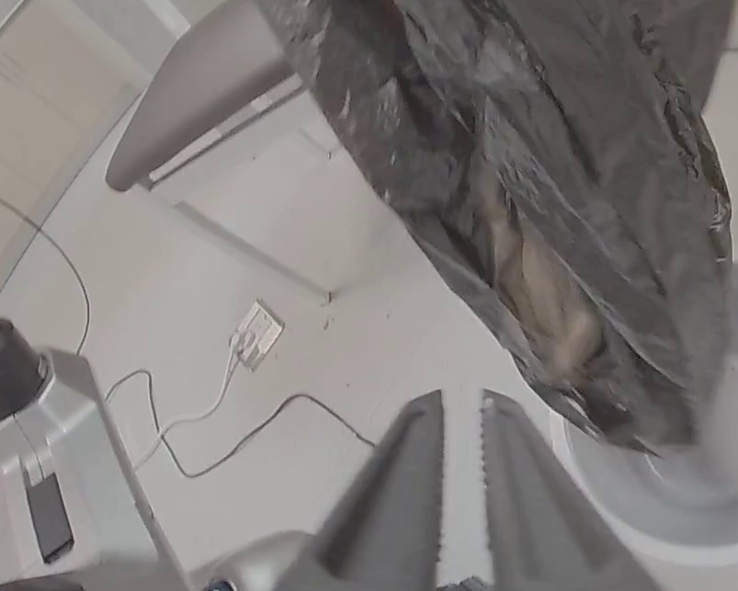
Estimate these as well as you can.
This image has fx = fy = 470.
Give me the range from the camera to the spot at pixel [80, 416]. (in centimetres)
About 42.6 cm.

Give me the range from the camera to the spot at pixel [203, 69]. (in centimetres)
About 54.6 cm.

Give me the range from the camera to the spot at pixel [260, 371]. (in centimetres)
About 92.8 cm.

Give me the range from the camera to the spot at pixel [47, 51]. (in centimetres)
About 183.1 cm.

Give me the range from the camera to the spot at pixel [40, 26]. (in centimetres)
About 175.4 cm.

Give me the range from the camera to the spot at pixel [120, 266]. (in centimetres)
About 148.8 cm.

